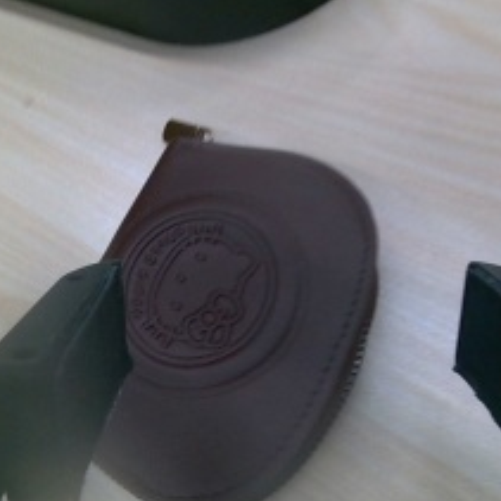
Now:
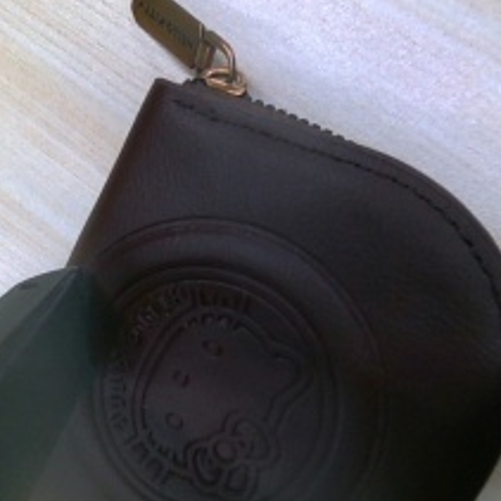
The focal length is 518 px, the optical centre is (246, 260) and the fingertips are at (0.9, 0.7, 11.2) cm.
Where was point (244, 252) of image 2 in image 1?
[219, 203]
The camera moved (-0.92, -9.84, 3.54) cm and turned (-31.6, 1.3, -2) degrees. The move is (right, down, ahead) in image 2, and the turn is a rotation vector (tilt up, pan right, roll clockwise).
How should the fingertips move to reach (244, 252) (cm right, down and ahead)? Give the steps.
Match in image 1: (219, 203)
Lens distortion: small
Corrected for the turn = (219, 203) rotated by (31.6, -1.3, 2) degrees = (207, -145)
Disparity in y = -145 - 252 = -397 px
Pixels from centre = -145 - 260 = -405 px
Depth = (focal length × move down - pixels from centre × move ahead) / disparity = (518 × (-9.84) - (-405) × 3.54) / (-397) = (-5097.12 - (-1433.7)) / (-397) = -3663.42 / (-397) = 9.2 cm
Right of the camera = (x - centre x) × depth / focal length = (244 - 246) × 9.2 / 518 = 0.0 cm
Down from the camera = (y - centre y) × depth / focal length = (252 - 260) × 9.2 / 518 = -0.1 cm
From the fingertips = (right, down, depth) - fingertips = (0.0, -0.1, 9.2) - (0.9, 0.7, 11.2) = (-0.9, -0.8, -2.0) cm
Would closing now pinch that exact spot? maybe
